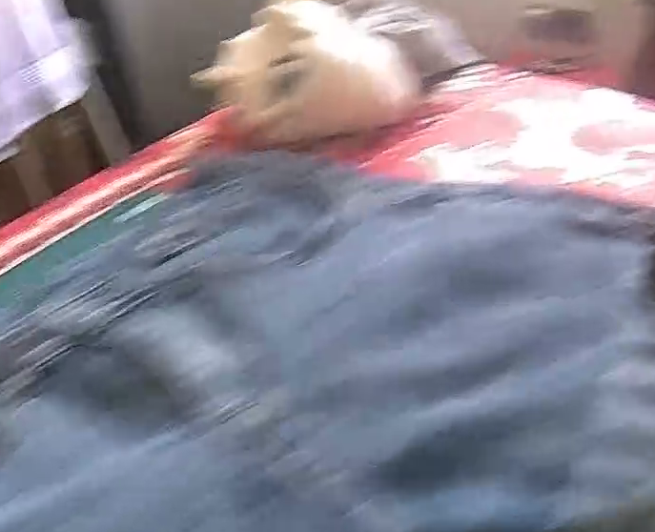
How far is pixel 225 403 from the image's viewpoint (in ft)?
0.957

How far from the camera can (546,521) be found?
8.82 inches

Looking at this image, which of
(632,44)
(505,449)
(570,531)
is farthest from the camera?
(632,44)

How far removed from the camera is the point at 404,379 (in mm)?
293

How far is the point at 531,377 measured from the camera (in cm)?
28.9

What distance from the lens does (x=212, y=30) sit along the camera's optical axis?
6.513 feet

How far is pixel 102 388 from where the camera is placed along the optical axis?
316 millimetres

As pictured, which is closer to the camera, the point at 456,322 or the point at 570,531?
the point at 570,531

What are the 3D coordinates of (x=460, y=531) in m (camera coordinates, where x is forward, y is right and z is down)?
(0.226, 0.046, 0.088)

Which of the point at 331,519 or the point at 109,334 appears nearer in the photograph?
the point at 331,519

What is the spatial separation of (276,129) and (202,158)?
71mm

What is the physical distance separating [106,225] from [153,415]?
233mm

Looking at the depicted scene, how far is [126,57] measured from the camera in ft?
5.959

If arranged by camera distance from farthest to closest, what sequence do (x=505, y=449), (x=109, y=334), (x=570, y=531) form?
(x=109, y=334), (x=505, y=449), (x=570, y=531)

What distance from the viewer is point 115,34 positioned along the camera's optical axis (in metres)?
1.781

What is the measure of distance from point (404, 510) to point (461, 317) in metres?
0.115

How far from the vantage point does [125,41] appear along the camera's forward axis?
1.805 meters

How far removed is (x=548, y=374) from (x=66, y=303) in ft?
0.858

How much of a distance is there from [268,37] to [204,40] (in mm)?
1491

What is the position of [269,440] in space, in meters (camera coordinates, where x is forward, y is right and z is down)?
(0.271, -0.022, 0.068)

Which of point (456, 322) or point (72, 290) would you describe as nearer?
point (456, 322)

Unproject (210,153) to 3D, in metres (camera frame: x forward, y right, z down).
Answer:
(0.584, -0.095, -0.096)

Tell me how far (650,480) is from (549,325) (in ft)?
0.322
